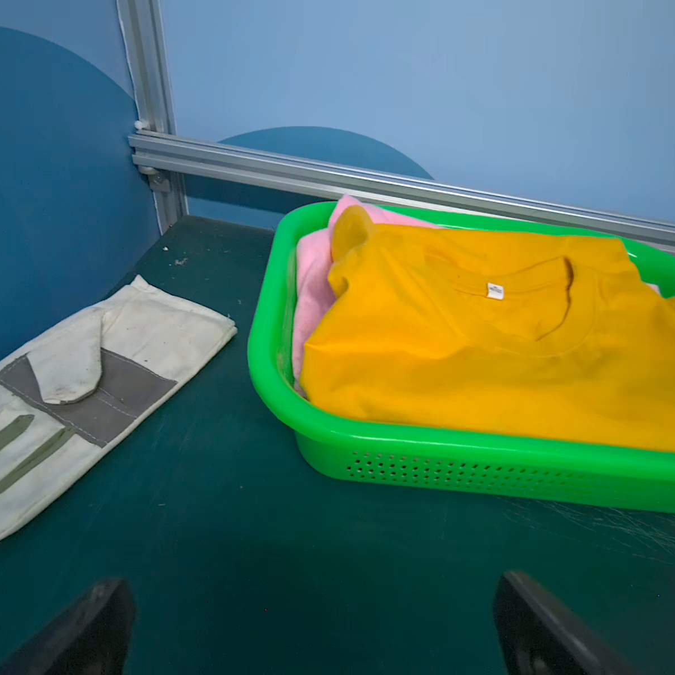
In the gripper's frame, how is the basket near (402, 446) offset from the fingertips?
45mm right, then 44mm down, then 94mm forward
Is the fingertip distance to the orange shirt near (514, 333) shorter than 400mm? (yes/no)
yes
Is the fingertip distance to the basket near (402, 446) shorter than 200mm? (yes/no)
yes
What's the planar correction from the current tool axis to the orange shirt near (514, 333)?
143mm right, then 25mm down
